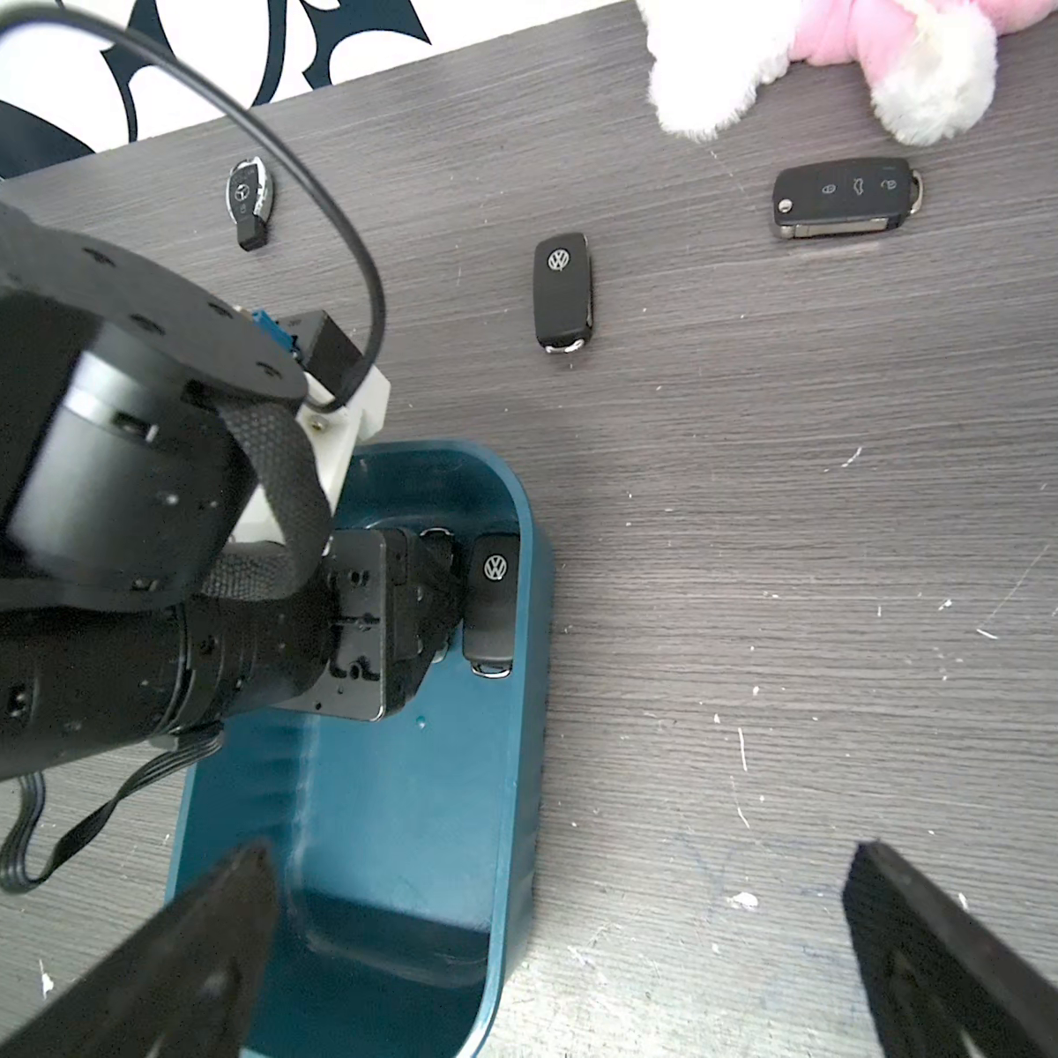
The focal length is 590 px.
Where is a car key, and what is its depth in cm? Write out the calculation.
Location: (846, 196)
Edge pixels: (843, 160), (849, 233)
Apparent size = √((849 − 843)² + (233 − 160)²) = 73 px
Real size ≈ 3.6 cm
Distance = focal length × real size / apparent size = 590 × 3.6 / 73 = 29.1 cm
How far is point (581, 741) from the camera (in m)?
0.293
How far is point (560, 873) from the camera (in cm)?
28.1
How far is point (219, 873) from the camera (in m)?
0.083
